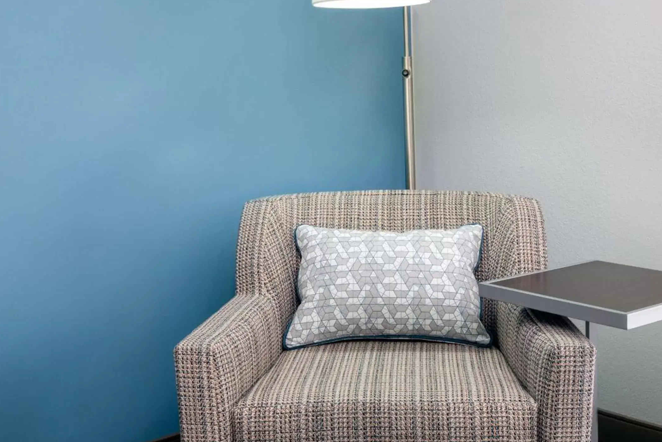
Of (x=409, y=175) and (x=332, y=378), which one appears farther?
(x=409, y=175)

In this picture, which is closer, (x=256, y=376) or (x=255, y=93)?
(x=256, y=376)

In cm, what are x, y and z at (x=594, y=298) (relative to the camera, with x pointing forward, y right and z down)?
(171, 53, 16)

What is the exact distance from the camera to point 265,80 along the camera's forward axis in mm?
2600

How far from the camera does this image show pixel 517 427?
1645 millimetres

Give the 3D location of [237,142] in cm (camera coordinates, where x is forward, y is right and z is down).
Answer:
(256, -28, -23)

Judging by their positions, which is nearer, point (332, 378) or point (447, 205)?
point (332, 378)

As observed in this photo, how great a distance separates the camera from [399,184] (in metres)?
3.04

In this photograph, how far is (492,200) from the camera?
2.24m

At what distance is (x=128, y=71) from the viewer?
2314 mm

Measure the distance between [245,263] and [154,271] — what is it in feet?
1.22

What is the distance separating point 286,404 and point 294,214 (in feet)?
2.27

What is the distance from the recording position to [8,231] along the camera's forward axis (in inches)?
84.5

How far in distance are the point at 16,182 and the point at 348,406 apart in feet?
3.39

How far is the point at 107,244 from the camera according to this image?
2328mm

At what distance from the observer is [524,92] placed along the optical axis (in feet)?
8.57

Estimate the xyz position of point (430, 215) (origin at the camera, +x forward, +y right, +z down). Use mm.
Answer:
(2286, 266, -14)

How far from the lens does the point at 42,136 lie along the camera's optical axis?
2.18 metres

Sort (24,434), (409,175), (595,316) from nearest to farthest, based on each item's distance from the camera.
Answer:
(595,316) < (24,434) < (409,175)

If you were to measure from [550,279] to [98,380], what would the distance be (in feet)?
4.08

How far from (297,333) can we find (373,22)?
126 centimetres

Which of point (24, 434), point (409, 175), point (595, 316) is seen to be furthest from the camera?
point (409, 175)

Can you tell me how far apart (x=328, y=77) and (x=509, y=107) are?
59 cm
